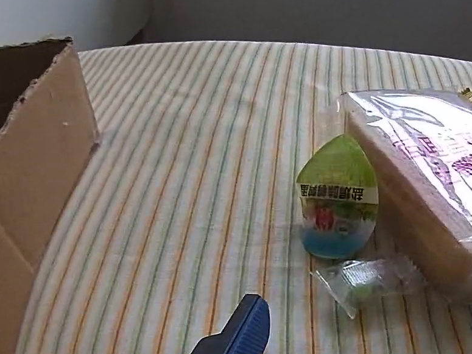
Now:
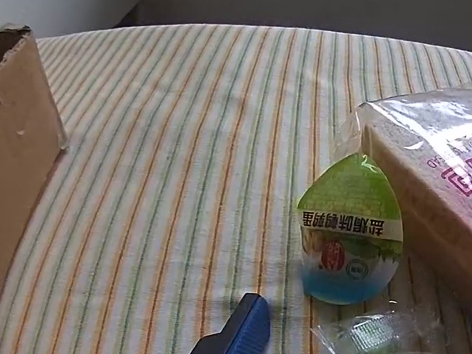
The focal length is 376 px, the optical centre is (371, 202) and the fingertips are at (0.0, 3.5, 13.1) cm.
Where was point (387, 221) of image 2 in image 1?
[366, 188]
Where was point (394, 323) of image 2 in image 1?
[378, 267]
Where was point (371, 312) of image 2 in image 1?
[359, 258]
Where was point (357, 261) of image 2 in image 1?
[343, 222]
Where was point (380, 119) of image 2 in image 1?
[357, 107]
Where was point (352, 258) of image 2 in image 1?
[339, 219]
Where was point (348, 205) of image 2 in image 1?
[334, 177]
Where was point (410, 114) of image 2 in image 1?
[385, 105]
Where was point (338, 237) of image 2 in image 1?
[327, 204]
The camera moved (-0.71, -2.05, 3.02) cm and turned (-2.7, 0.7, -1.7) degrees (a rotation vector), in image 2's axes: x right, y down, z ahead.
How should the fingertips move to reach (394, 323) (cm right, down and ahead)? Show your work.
Same point in image 1: (378, 267)
Lens distortion: small
Corrected for the turn = (378, 267) rotated by (2.7, -0.7, 1.7) degrees = (372, 249)
Parallax in y = 249 - 323 = -74 px
Pixels from centre = 249 - 202 = 47 px
Depth = (focal length * move down - pixels from centre * move ahead) / parallax = (376 * (-2.05) - 47 * 3.02) / (-74) = (-770.8 - 141.94) / (-74) = -912.74 / (-74) = 12.3 cm
Right of the camera = (x - centre x) * depth / focal length = (394 - 371) * 12.3 / 376 = 0.8 cm
Down from the camera = (y - centre y) * depth / focal length = (323 - 202) * 12.3 / 376 = 4.0 cm
From the fingertips = (right, down, depth) - fingertips = (0.8, 4.0, 12.3) - (0.0, 3.5, 13.1) = (0.8, 0.5, -0.8) cm
Would the fingertips close on that exact spot? yes
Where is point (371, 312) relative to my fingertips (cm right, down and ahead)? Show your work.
Same point in image 1: (359, 258)
Lens distortion: small
Corrected for the turn = (359, 258) rotated by (2.7, -0.7, 1.7) degrees = (353, 240)
Parallax in y = 240 - 312 = -72 px
Pixels from centre = 240 - 202 = 38 px
Depth = (focal length * move down - pixels from centre * move ahead) / parallax = (376 * (-2.05) - 38 * 3.02) / (-72) = (-770.8 - 114.76) / (-72) = -885.56 / (-72) = 12.3 cm
Right of the camera = (x - centre x) * depth / focal length = (371 - 371) * 12.3 / 376 = 0.0 cm
Down from the camera = (y - centre y) * depth / focal length = (312 - 202) * 12.3 / 376 = 3.6 cm
From the fingertips = (right, down, depth) - fingertips = (0.0, 3.6, 12.3) - (0.0, 3.5, 13.1) = (0.0, 0.1, -0.8) cm
Would the fingertips close on that exact spot? yes
